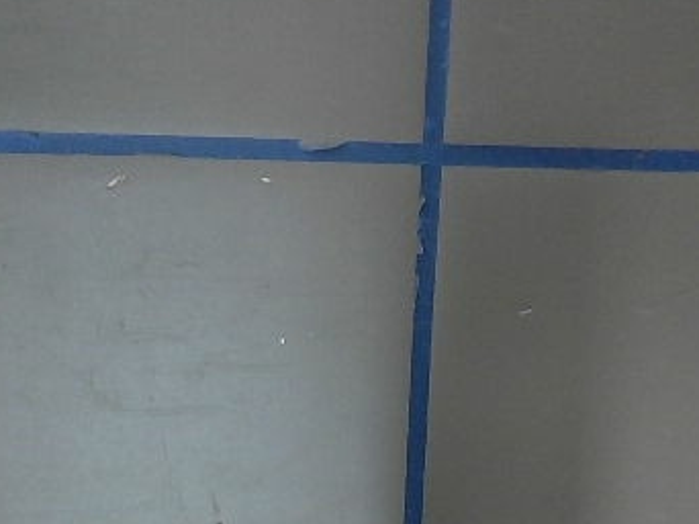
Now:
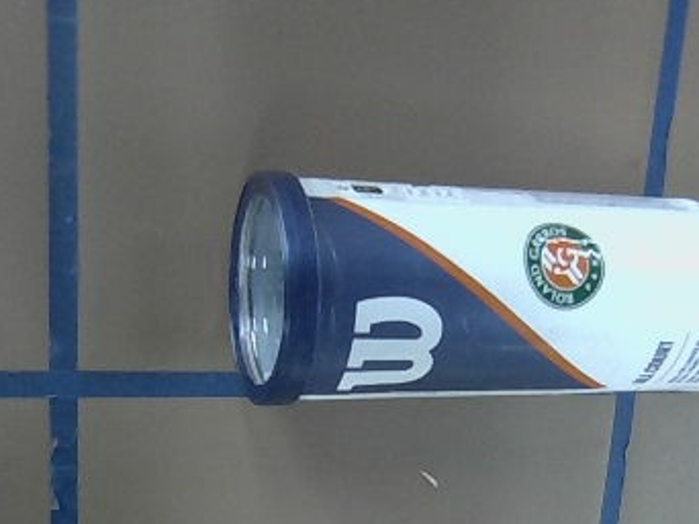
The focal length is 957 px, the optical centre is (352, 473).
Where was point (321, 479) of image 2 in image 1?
[630, 243]
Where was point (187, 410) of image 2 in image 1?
[523, 178]
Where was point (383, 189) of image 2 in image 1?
out of view
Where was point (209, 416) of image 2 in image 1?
[540, 184]
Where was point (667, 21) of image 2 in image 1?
out of view
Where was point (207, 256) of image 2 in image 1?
[546, 52]
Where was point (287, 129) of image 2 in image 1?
out of view
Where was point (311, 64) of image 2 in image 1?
out of view
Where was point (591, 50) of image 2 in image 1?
out of view
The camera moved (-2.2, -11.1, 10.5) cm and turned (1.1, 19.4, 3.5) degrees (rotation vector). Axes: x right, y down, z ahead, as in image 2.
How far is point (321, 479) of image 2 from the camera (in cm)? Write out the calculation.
Match in image 1: (630, 243)
Lens distortion: small
Without the rotation = (630, 243) rotated by (-1.1, -19.4, -3.5) degrees = (285, 264)
Parallax in y = 264 - 479 = -215 px
Pixels from centre = 264 - 473 = -209 px
Depth = (focal length * move down - pixels from centre * move ahead) / parallax = (957 * (-11.1) - (-209) * 10.5) / (-215) = (-10622.7 - (-2194.5)) / (-215) = -8428.2 / (-215) = 39.2 cm
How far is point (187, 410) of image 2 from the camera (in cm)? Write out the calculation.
Match in image 1: (523, 178)
Lens distortion: small
Without the rotation = (523, 178) rotated by (-1.1, -19.4, -3.5) degrees = (178, 198)
Parallax in y = 198 - 410 = -212 px
Pixels from centre = 198 - 473 = -275 px
Depth = (focal length * move down - pixels from centre * move ahead) / parallax = (957 * (-11.1) - (-275) * 10.5) / (-212) = (-10622.7 - (-2887.5)) / (-212) = -7735.2 / (-212) = 36.5 cm
